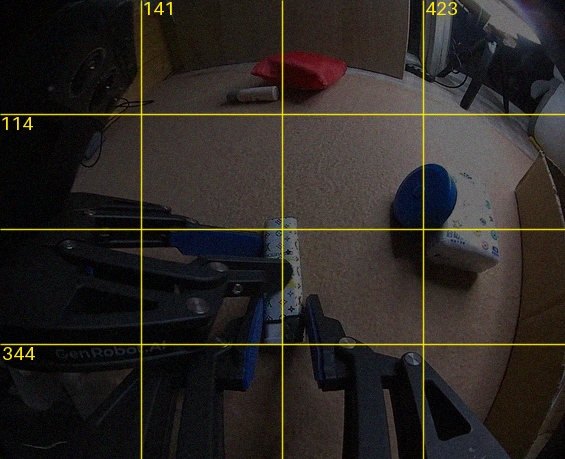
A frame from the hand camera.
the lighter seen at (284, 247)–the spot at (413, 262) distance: 9 centimetres
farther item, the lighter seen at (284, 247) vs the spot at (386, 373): the lighter seen at (284, 247)
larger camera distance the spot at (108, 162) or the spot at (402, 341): the spot at (108, 162)
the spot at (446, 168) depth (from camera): 12 centimetres
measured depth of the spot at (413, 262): 13 centimetres
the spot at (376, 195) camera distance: 15 centimetres
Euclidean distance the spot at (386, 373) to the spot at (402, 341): 6 centimetres
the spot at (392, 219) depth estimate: 14 centimetres
